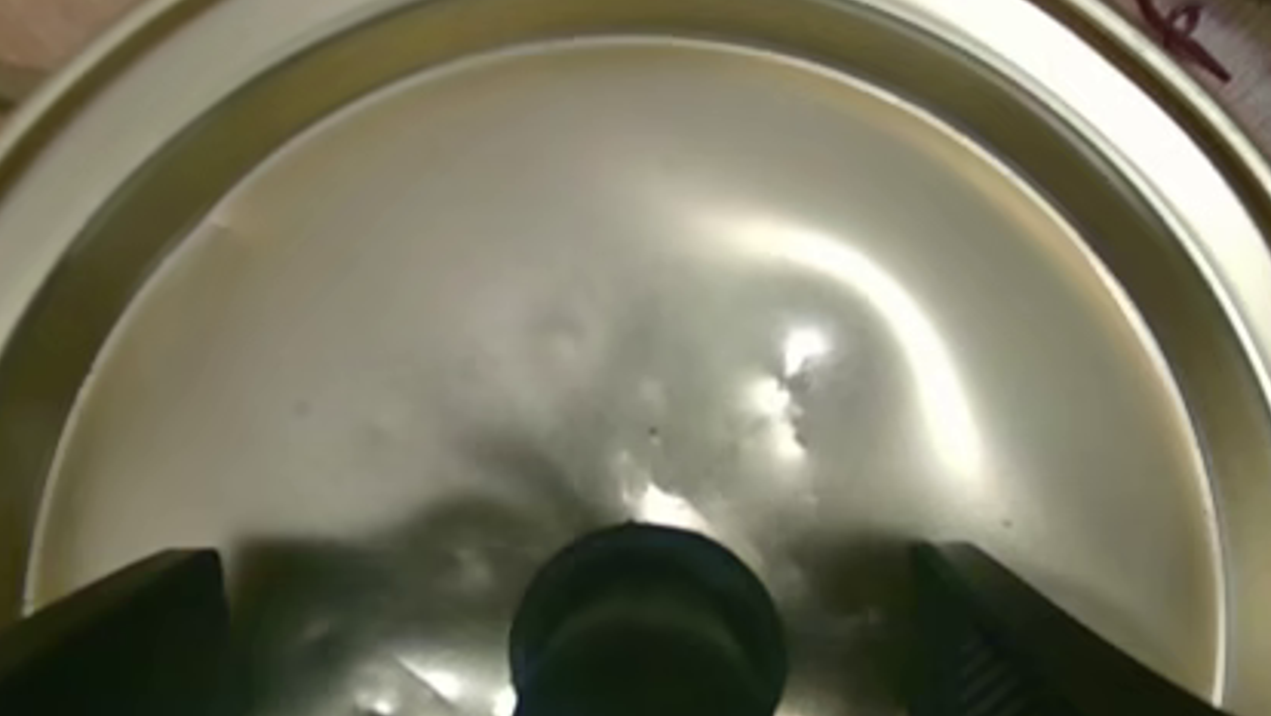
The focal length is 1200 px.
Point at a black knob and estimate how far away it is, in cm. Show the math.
Position in the image: (646, 699)
Edges: (514, 705), (778, 705)
Size in pixels = 778 - 514 = 264 px
Actual size ≈ 2.2 cm
Distance from the camera = focal length * actual size / size in pixels = 1200 * 2.2 / 264 = 10.0 cm
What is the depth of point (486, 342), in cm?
12.7
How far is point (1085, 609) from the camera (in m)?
0.130
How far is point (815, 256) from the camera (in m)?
0.129
